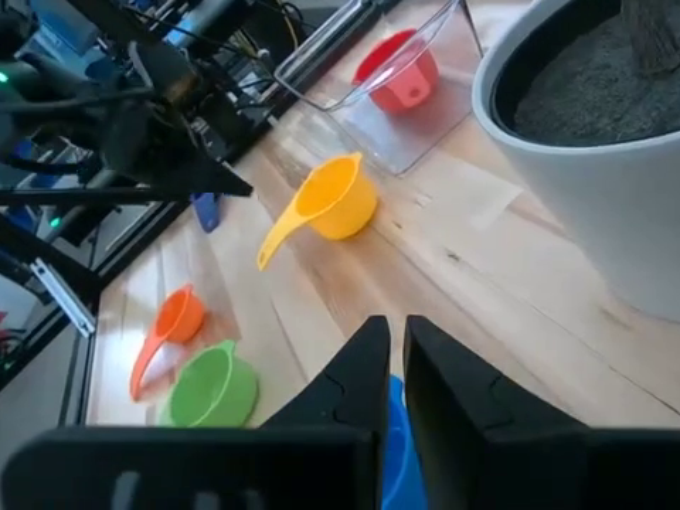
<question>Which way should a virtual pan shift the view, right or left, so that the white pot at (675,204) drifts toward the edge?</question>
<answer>Left</answer>
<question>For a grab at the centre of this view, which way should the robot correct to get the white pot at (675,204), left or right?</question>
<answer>Right</answer>
